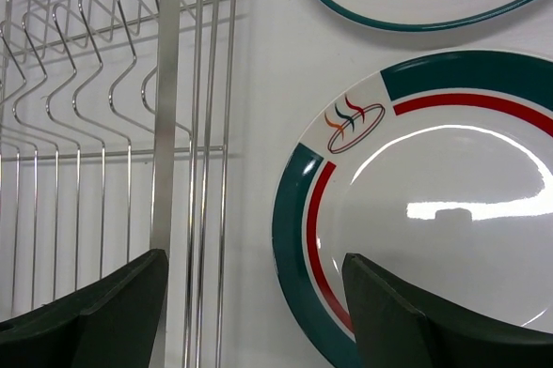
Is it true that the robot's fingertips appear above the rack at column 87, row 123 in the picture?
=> no
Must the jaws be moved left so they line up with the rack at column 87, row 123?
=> yes
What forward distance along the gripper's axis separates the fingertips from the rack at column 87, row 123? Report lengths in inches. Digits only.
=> 8.5
